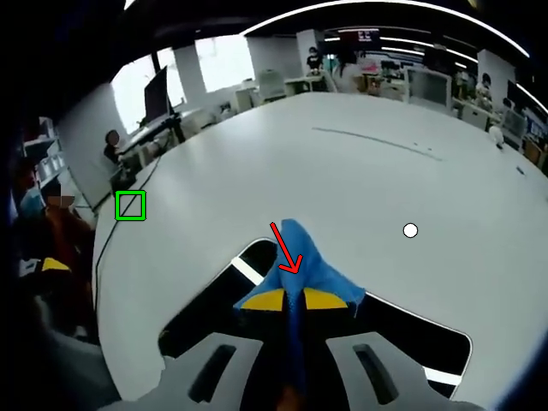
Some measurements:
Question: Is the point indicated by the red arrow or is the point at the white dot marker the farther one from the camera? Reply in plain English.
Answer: The point at the white dot marker is deeper.

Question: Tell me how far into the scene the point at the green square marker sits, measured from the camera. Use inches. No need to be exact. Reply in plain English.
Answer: It's roughly 12 inches from the lens.

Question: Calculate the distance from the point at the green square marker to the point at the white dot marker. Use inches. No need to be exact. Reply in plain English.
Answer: roughly 20 inches

